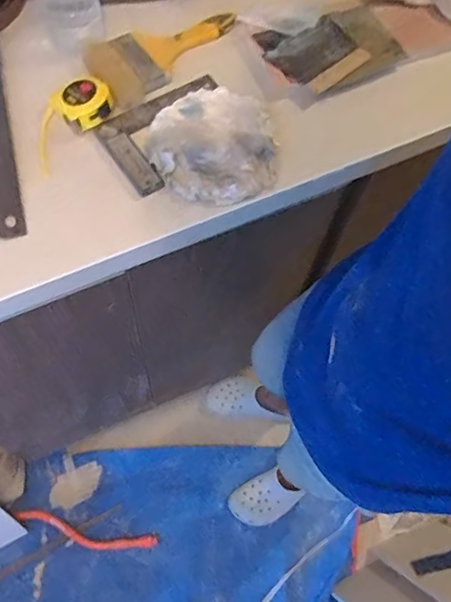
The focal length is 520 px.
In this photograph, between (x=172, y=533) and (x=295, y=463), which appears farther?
(x=172, y=533)

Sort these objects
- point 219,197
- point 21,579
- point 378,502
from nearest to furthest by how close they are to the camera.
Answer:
point 378,502
point 219,197
point 21,579

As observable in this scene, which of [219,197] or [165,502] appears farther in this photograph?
[165,502]

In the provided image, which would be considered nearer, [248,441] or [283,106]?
[283,106]

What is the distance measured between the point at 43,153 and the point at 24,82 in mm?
124

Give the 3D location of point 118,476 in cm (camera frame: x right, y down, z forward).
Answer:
(-28.8, 47.4, 134.0)

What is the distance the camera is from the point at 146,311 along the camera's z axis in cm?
94.9

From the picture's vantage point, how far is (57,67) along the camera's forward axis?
0.787 meters

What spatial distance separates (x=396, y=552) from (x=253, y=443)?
46.8 cm

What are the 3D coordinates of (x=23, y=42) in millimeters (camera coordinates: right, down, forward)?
(-290, -362, 783)

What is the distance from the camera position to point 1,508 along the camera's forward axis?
1.201 m

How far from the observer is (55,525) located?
49.25 inches

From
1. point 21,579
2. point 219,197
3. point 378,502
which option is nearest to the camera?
point 378,502

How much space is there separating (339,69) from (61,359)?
0.631m

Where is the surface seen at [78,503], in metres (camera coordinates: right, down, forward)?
(-0.383, 0.529, 1.285)

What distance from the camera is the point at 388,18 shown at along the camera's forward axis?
84.3 centimetres

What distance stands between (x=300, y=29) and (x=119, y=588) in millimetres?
1226

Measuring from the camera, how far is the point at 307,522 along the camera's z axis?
133.5 centimetres

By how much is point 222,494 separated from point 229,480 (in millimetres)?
41

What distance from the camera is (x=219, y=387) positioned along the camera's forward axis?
1.435m

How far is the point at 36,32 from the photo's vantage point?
79.9cm

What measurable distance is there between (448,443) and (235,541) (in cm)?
101.1

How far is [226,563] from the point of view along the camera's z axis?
49.98 inches
